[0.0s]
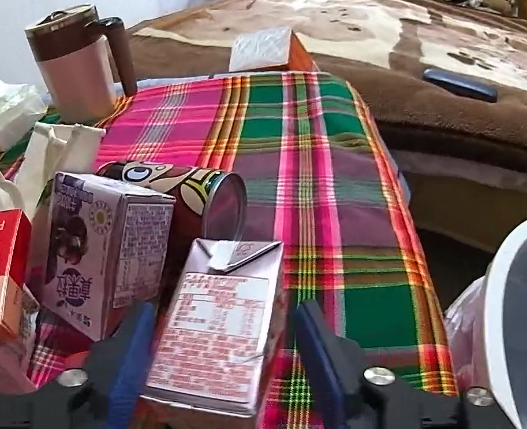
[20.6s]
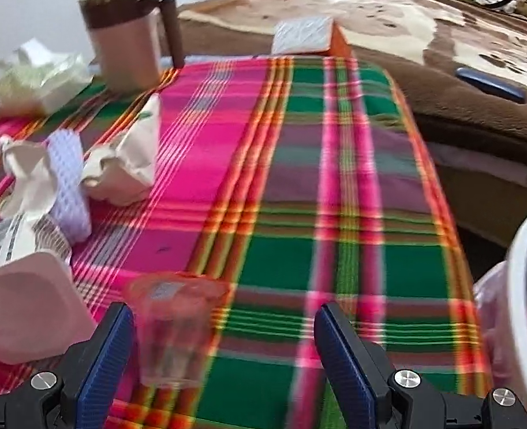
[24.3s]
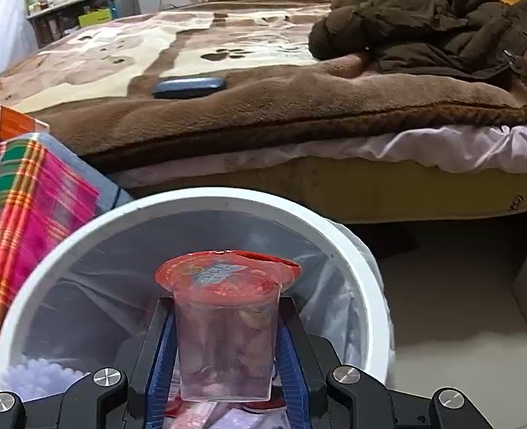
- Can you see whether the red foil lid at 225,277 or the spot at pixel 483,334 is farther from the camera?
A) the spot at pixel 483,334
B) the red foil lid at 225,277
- A) the spot at pixel 483,334
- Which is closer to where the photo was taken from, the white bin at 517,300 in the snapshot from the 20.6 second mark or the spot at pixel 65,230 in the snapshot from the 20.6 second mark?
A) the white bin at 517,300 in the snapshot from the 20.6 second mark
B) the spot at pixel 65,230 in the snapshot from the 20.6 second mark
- A) the white bin at 517,300 in the snapshot from the 20.6 second mark
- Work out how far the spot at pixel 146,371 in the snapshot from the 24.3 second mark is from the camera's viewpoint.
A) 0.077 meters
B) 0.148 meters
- A) 0.077 meters
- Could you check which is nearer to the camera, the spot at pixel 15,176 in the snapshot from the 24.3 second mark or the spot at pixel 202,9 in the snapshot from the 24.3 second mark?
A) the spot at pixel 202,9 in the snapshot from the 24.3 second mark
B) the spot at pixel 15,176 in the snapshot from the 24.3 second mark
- B) the spot at pixel 15,176 in the snapshot from the 24.3 second mark
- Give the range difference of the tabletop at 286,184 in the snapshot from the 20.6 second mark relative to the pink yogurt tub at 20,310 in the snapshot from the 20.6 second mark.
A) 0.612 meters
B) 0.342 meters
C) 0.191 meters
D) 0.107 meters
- D) 0.107 meters
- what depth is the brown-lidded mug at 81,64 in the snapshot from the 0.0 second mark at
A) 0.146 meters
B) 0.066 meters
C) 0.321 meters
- C) 0.321 meters
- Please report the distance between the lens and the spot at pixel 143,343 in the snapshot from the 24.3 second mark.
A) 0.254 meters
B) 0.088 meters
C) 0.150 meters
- B) 0.088 meters
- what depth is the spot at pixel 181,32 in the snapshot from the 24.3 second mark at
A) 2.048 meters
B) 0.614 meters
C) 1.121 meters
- C) 1.121 meters
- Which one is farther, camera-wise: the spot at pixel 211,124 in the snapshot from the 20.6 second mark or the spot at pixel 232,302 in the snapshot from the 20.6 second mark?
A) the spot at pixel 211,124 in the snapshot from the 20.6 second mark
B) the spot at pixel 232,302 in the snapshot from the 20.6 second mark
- A) the spot at pixel 211,124 in the snapshot from the 20.6 second mark
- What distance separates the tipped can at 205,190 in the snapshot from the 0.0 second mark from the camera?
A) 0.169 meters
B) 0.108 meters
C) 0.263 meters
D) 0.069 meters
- A) 0.169 meters
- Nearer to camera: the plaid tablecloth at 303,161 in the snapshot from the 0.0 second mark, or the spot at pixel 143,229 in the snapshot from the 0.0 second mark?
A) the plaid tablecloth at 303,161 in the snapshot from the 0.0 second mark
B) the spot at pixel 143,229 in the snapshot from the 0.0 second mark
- B) the spot at pixel 143,229 in the snapshot from the 0.0 second mark
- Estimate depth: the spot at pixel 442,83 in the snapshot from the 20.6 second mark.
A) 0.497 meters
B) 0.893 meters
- A) 0.497 meters
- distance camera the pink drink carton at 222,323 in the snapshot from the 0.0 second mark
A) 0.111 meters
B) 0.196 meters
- A) 0.111 meters
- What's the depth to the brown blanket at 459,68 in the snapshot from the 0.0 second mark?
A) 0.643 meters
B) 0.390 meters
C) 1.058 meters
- A) 0.643 meters
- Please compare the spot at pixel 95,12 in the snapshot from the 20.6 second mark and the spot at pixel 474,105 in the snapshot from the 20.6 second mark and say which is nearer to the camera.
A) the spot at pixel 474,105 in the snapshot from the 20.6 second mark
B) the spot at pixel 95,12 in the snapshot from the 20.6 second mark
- B) the spot at pixel 95,12 in the snapshot from the 20.6 second mark
